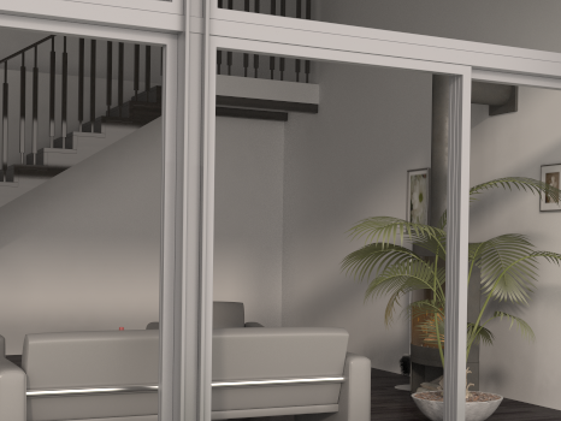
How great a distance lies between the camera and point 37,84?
10849 millimetres

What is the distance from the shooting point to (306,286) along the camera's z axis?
12114mm

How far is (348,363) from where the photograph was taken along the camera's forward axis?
20.4 feet

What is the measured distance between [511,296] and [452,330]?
2.07m

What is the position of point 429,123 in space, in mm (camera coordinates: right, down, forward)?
(1345, -794, 9640)

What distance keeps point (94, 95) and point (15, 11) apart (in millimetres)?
6002

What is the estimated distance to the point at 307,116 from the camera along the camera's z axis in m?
12.2

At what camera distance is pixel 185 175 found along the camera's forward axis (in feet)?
17.4

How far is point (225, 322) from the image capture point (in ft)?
29.3

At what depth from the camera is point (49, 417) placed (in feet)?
18.7

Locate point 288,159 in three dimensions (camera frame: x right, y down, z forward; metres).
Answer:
(0.10, -0.60, 12.72)

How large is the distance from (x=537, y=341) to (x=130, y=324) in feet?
18.1

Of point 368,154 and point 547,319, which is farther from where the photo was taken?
point 368,154

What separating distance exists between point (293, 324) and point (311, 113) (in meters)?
2.45

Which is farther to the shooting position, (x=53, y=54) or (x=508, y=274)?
(x=53, y=54)

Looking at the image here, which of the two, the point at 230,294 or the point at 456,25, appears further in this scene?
the point at 230,294

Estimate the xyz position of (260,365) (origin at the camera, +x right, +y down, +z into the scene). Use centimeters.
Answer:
(-11, 87, 605)

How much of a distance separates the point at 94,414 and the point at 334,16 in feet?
22.5

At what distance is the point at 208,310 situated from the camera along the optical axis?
212 inches

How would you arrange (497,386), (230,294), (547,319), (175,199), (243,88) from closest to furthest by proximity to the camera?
(175,199), (547,319), (497,386), (243,88), (230,294)

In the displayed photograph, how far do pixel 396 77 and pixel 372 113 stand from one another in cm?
58

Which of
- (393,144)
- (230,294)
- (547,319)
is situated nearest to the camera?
(547,319)

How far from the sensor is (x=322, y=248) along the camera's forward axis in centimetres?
1175
